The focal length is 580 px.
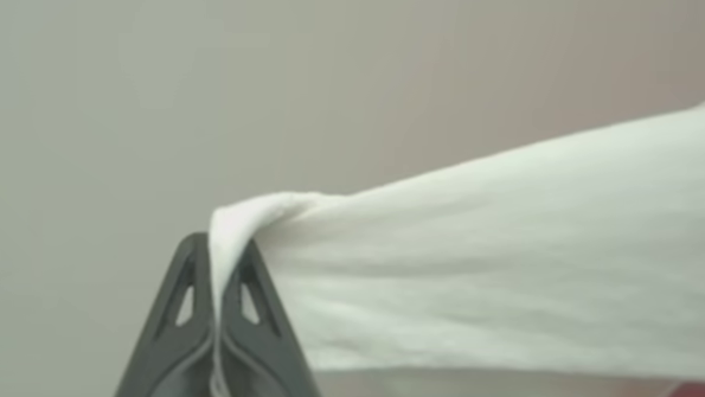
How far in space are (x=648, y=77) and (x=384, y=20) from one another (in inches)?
6.04

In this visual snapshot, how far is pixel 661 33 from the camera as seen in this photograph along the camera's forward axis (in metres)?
0.363

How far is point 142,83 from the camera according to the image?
29.2 cm

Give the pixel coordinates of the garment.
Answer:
(563, 279)

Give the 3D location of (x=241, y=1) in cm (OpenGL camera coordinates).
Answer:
(-5.6, 10.2, -29.5)

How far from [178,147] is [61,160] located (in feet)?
0.215

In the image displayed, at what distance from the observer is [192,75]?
299 mm

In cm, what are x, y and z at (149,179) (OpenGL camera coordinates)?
(-11.3, 1.2, -31.4)

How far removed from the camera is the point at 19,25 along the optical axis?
0.260 meters

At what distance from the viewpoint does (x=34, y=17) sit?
26.2cm

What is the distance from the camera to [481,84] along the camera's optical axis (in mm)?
338

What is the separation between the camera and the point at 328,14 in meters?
0.310

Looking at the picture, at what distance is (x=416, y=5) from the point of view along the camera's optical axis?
1.050 feet

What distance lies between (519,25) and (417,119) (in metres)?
0.070
